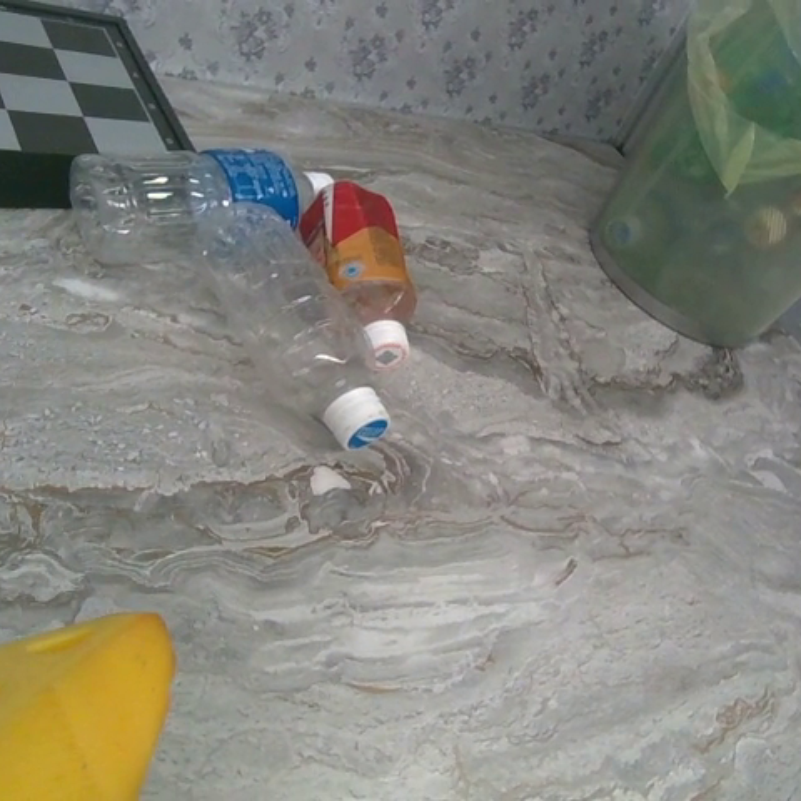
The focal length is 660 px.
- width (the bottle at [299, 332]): 5.7cm
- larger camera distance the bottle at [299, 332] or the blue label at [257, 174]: The blue label
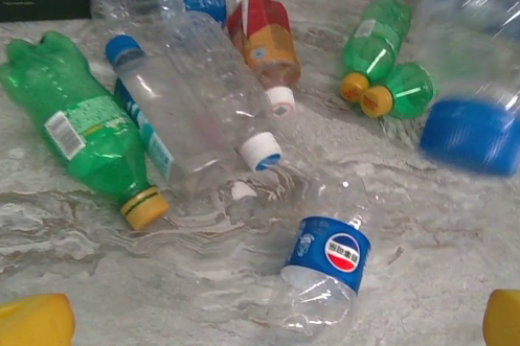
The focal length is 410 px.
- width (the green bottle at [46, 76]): 5.5cm
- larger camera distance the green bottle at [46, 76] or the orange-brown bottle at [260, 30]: The orange-brown bottle
